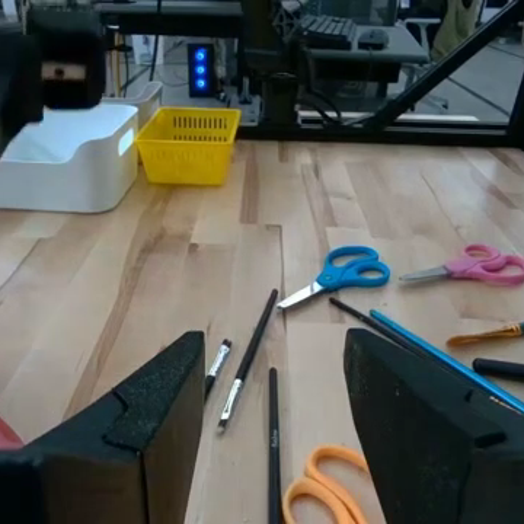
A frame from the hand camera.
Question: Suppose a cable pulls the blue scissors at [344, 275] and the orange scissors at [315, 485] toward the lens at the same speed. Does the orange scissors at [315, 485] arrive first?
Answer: Yes.

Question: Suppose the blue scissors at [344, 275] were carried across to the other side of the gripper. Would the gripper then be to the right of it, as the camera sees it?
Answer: Yes.

